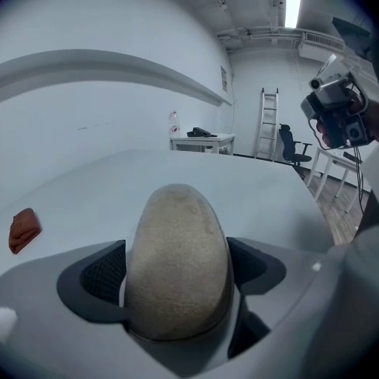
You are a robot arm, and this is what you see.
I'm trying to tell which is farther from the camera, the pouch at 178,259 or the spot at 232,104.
The spot at 232,104
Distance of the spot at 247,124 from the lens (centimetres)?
240.9 cm
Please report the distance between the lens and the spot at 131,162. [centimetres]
44.0 cm
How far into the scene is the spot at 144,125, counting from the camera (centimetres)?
82.7 cm
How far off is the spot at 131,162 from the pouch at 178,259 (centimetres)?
47.8 cm
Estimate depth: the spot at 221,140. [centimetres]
95.5 cm
